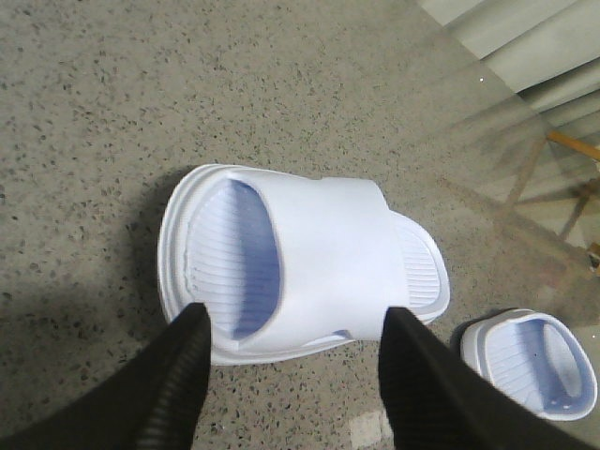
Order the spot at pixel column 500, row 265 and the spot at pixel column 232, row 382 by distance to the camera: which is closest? spot at pixel column 232, row 382
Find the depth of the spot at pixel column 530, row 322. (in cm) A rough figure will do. 48
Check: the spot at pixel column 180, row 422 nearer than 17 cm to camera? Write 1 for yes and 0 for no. 1
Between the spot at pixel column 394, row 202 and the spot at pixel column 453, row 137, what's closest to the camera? spot at pixel column 394, row 202
